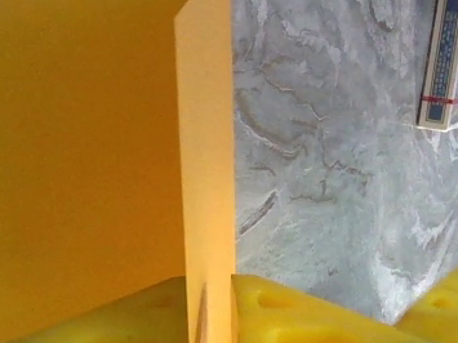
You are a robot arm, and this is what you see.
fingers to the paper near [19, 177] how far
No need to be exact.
42mm.
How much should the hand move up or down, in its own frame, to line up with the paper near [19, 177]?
21mm up.
